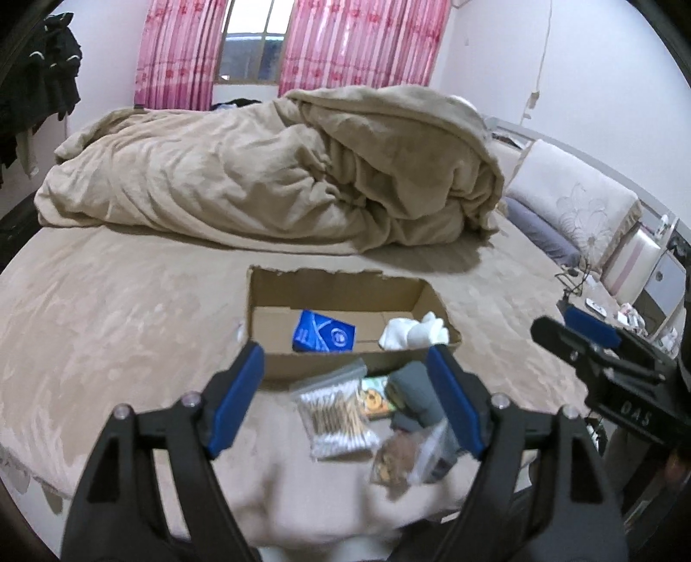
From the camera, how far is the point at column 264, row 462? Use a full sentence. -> The estimated depth of the point at column 264, row 462 from the camera is 206mm.
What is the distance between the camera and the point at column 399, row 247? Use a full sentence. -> In camera coordinates, the point at column 399, row 247 has a depth of 595mm.
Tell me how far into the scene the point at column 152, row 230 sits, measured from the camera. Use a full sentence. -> The z-distance from the camera to the point at column 152, row 230 is 441mm.
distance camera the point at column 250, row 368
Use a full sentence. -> Along the camera's viewing axis, the point at column 250, row 368 is 97mm out.
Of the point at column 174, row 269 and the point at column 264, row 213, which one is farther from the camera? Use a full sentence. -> Looking at the point at column 264, row 213 and the point at column 174, row 269, the one further back is the point at column 264, row 213.
